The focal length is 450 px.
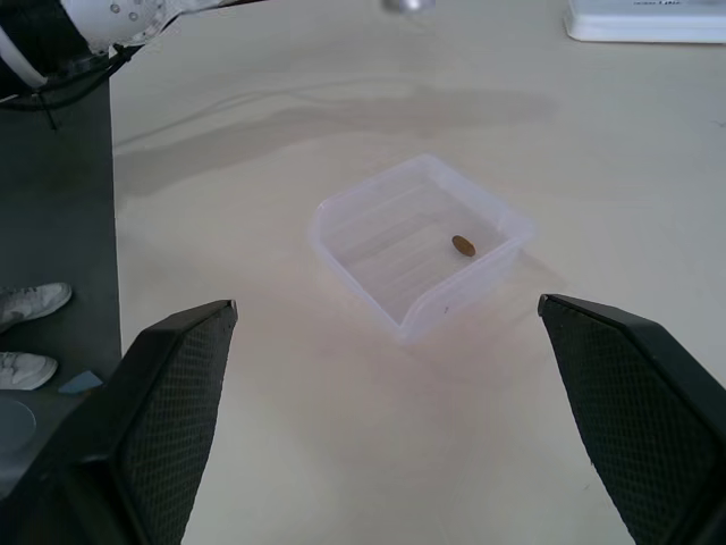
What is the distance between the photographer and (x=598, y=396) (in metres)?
0.080

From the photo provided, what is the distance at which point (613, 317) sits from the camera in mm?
79

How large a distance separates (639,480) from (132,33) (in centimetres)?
39.3

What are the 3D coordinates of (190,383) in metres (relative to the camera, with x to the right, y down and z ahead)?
(-0.028, 0.019, 0.075)

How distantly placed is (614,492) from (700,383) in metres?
0.025

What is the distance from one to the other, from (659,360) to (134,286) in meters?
0.335

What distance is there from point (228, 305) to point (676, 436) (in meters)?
0.084

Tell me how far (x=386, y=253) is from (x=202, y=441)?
26.3 cm

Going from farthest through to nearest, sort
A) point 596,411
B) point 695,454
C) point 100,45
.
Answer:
point 100,45
point 596,411
point 695,454

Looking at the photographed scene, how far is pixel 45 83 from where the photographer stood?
324mm

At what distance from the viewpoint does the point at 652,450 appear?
0.215 feet

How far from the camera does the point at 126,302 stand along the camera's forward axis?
0.317 m

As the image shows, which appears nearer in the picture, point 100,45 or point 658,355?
point 658,355

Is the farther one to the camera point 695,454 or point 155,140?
point 155,140

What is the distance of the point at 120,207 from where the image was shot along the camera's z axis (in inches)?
15.32

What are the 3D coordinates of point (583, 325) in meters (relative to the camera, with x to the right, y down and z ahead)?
(0.043, 0.010, 0.086)

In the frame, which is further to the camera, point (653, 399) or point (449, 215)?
point (449, 215)

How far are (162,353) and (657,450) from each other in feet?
0.247

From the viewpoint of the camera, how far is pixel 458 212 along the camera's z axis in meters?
0.360

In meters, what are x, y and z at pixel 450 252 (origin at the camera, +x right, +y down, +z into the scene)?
(0.069, -0.014, 0.333)

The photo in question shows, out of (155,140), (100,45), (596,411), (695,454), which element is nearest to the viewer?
(695,454)

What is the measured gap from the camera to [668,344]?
70 mm

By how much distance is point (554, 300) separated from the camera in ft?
0.327
